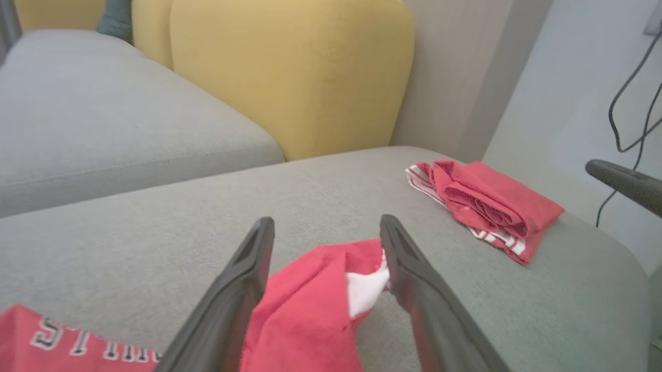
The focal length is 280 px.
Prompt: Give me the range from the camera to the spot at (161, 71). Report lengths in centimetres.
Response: 101.3 cm

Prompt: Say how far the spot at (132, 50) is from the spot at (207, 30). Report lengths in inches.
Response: 30.0 in

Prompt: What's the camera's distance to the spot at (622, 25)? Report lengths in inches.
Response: 24.5 in

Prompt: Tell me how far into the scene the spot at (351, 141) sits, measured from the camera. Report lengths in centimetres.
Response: 69.9 cm

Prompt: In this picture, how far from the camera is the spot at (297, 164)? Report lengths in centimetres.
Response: 45.2 cm

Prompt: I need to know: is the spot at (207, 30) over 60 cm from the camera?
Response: Yes

